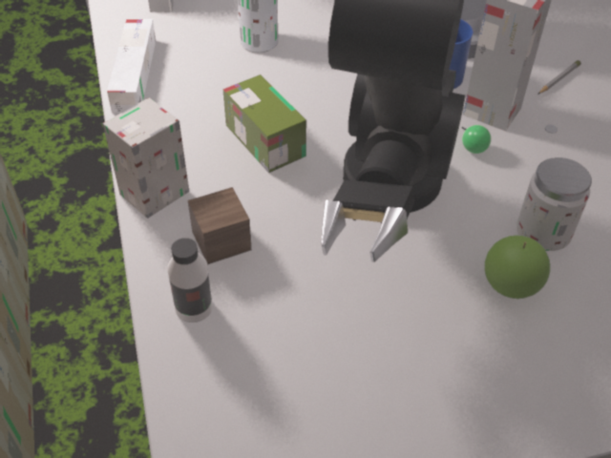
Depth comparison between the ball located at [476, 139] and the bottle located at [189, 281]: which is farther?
The ball

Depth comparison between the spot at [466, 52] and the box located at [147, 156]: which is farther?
The spot at [466, 52]

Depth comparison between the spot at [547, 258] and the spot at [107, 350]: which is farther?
The spot at [107, 350]

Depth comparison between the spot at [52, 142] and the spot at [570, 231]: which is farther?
The spot at [52, 142]

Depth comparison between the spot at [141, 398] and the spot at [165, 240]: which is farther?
The spot at [141, 398]

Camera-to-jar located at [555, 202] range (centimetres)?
98.6 cm

